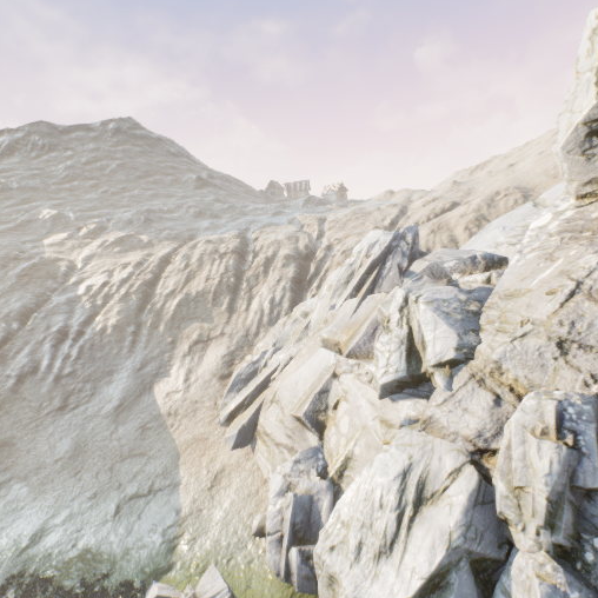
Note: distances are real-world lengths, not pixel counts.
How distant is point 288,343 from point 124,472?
42.1ft

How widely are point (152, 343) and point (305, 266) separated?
16.9m

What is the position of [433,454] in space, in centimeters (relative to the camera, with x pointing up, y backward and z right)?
(-543, -1381, 468)

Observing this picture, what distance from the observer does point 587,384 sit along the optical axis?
1191 centimetres

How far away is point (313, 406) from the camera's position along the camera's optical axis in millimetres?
19867

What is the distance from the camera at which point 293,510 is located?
15.9 meters

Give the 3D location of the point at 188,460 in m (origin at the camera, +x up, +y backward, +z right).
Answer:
(-9.19, -21.75, -6.35)

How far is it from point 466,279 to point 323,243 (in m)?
26.0

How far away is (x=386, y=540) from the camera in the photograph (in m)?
12.2

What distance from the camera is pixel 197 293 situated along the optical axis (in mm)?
36977

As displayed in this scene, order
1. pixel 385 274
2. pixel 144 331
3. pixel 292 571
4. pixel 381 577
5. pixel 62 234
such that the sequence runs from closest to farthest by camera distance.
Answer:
pixel 381 577 → pixel 292 571 → pixel 385 274 → pixel 144 331 → pixel 62 234

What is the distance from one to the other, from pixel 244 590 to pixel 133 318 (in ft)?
84.6

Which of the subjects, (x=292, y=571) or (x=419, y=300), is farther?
(x=419, y=300)

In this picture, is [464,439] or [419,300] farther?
[419,300]

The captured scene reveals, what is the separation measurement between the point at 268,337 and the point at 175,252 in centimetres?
2410

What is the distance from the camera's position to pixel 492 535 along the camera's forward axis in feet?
37.5

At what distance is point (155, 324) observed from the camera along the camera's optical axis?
3379 centimetres

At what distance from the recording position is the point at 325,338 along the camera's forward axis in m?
23.3

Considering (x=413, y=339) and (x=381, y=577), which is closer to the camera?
(x=381, y=577)

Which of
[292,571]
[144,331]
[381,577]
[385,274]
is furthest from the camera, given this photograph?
[144,331]

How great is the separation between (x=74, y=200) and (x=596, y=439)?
3150 inches

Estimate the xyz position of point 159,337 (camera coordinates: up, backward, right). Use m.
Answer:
(-3.29, -32.57, -12.27)

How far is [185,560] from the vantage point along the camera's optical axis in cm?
1626
